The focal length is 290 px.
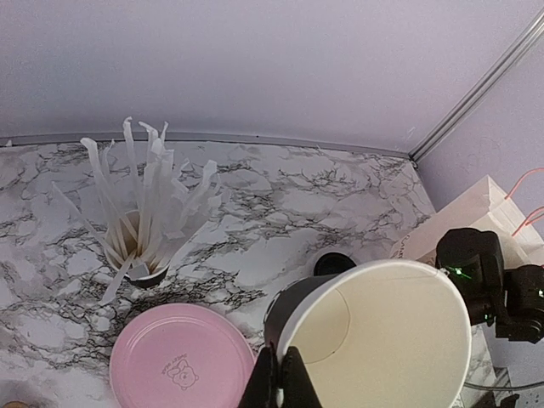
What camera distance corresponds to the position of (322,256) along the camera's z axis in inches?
19.67

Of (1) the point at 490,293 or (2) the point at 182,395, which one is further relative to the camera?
(2) the point at 182,395

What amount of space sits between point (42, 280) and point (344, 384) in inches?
16.92

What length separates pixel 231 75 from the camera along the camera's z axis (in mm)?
484

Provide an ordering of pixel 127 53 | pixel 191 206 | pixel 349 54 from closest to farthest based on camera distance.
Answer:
1. pixel 191 206
2. pixel 127 53
3. pixel 349 54

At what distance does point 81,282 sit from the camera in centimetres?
34.6

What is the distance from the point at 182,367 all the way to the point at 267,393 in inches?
13.67

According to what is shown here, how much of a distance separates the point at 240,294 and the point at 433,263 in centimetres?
32.5

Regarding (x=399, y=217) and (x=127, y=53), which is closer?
(x=127, y=53)

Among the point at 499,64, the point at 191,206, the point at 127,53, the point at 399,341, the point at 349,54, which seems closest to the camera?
the point at 399,341

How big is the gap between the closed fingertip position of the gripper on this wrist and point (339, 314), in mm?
77

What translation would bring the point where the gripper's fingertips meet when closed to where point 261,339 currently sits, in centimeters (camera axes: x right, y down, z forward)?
(-2.5, 14.4, 31.4)

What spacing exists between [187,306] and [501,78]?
0.923 meters

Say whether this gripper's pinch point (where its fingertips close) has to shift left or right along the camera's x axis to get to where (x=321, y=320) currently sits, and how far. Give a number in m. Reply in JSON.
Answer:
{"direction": "right", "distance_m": 0.025}

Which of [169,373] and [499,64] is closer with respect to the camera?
[169,373]

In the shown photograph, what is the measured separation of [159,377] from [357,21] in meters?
0.653

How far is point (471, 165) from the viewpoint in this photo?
696 mm

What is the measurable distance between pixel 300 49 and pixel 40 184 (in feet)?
1.735

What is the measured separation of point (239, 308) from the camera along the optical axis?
0.420m

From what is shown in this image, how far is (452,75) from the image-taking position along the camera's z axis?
22.97 inches

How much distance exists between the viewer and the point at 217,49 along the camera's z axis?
42.9 centimetres

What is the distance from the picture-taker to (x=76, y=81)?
38.4 centimetres

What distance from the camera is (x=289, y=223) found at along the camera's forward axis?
53.4 centimetres

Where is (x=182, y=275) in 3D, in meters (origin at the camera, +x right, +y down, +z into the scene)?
(-0.144, 0.100, 0.413)

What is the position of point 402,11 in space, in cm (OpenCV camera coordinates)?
(23.7, -37.4, 41.8)

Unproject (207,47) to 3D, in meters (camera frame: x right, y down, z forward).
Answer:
(-0.116, -0.272, 0.419)

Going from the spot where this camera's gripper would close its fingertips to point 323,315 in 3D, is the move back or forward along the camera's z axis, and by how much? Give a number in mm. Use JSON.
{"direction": "forward", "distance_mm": 66}
